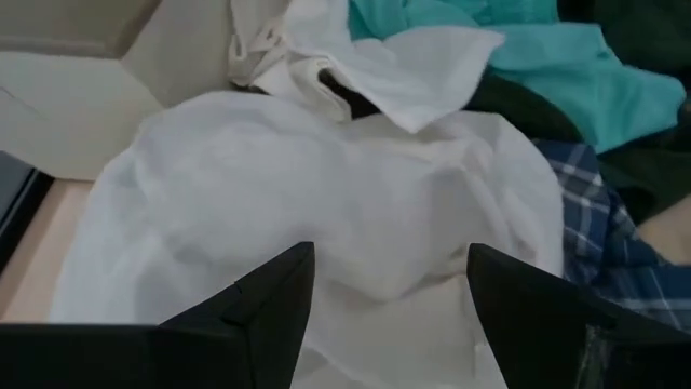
> Between the spot at (607, 94) and the spot at (404, 28), which is further from where the shot was taken?
the spot at (404, 28)
> Check which of the spot at (34, 304) and the spot at (111, 88) is farther from the camera.
the spot at (34, 304)
> depth of the spot at (628, 107)
25.2 centimeters
> How far back from the lens is the spot at (187, 31)?
23.3 centimeters
> Find the distance between the spot at (495, 70) and the spot at (111, 88).
26.1 centimeters
> What's the depth of the spot at (495, 70) in this frame?
24.6 centimeters
> how far apart the spot at (607, 94) and the spot at (34, 304)
56.1 centimeters
